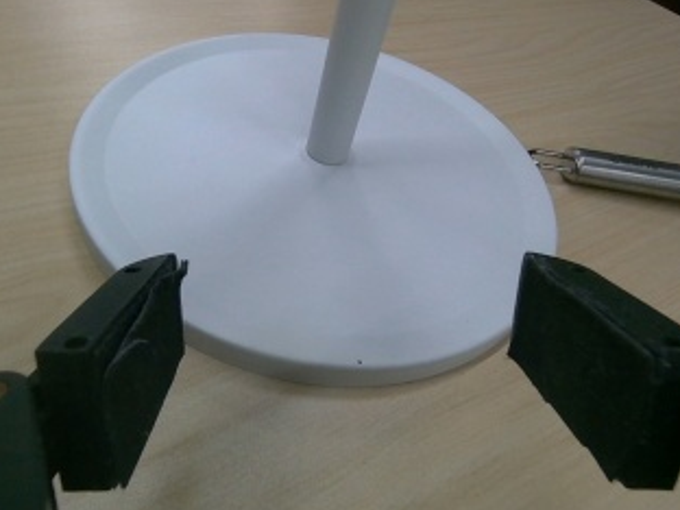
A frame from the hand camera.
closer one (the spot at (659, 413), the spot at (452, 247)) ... The spot at (659, 413).
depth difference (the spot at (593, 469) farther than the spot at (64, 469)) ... 91 mm.
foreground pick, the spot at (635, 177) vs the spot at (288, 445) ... The spot at (288, 445).
